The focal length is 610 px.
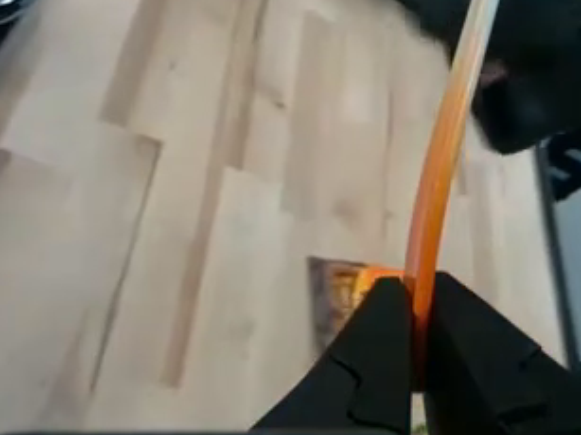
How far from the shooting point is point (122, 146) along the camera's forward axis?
399mm

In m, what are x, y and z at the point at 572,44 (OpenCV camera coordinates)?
(0.080, -0.049, 0.165)

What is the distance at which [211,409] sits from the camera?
0.350m

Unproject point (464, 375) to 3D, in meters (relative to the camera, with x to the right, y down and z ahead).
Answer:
(0.020, 0.018, 0.069)

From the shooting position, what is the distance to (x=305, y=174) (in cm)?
46.1

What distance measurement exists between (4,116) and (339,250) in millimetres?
230

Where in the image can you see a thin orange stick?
(424,207)

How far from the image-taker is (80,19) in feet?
1.401

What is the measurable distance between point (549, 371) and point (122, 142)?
364 millimetres

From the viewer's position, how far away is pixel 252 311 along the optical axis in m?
0.389

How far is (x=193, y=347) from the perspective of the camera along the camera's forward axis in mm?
361

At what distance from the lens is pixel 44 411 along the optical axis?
1.026 feet

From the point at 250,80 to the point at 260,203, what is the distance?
4.29 inches

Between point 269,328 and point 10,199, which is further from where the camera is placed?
point 269,328

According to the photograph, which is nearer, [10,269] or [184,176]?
[10,269]

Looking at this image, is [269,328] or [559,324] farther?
[559,324]

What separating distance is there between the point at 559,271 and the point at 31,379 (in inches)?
17.55

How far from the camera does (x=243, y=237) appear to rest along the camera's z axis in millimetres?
409
